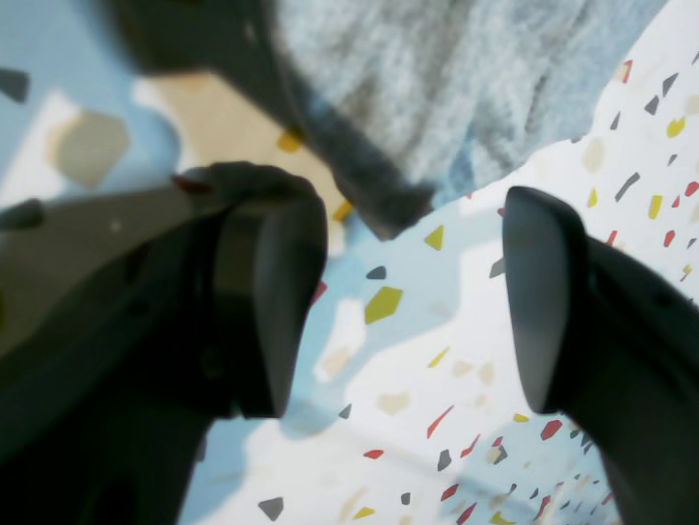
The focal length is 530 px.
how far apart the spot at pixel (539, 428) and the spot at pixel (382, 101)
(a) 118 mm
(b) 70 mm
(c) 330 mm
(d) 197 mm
(d) 197 mm
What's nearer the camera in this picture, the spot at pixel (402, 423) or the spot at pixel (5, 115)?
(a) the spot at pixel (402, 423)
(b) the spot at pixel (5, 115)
(b) the spot at pixel (5, 115)
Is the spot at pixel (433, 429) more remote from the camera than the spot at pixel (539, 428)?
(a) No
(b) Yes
(a) No
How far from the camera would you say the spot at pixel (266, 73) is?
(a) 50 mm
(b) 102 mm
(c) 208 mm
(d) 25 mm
(b) 102 mm
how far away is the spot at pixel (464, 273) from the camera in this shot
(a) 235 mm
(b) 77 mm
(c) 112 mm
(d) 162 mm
(d) 162 mm
